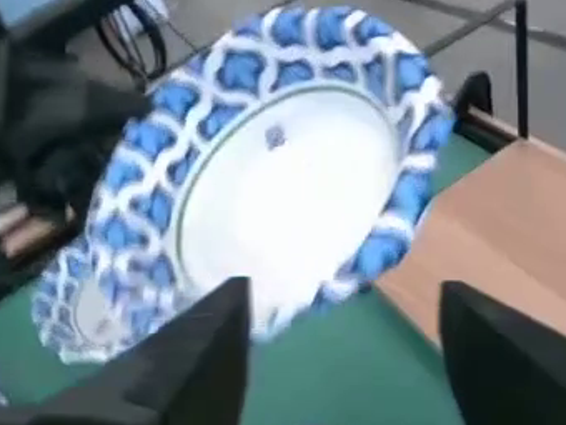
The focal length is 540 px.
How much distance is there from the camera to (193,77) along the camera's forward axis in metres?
0.303

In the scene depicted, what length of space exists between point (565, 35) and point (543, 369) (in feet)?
8.061

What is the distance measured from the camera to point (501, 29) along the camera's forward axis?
2.281 m

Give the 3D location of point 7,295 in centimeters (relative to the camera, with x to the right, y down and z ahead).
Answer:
(-31.1, 9.4, 61.6)

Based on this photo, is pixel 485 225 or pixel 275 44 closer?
pixel 275 44

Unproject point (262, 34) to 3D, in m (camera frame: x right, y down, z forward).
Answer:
(-0.011, -0.096, 0.288)

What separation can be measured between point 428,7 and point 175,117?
2.635 meters

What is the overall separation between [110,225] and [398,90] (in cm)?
16.0

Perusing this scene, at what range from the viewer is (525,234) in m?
0.413

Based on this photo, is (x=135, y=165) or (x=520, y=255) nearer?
(x=135, y=165)

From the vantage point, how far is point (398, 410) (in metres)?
0.398

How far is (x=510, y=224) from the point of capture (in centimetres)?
42.4

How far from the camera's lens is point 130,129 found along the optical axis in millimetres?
303

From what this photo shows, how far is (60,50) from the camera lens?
0.918m

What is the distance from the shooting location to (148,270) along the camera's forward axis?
278 millimetres

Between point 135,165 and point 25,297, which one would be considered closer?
point 135,165

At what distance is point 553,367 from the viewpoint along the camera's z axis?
6.7 centimetres

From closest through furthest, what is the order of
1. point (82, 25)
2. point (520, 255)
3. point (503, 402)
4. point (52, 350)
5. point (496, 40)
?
point (503, 402)
point (520, 255)
point (52, 350)
point (82, 25)
point (496, 40)

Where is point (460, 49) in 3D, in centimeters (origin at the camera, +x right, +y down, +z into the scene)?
(75.3, -69.2, 224.9)

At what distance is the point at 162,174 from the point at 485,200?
0.280m

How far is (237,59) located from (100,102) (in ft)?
0.255

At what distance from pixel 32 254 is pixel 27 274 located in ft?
0.129

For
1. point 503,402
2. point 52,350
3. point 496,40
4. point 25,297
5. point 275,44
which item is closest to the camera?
point 503,402
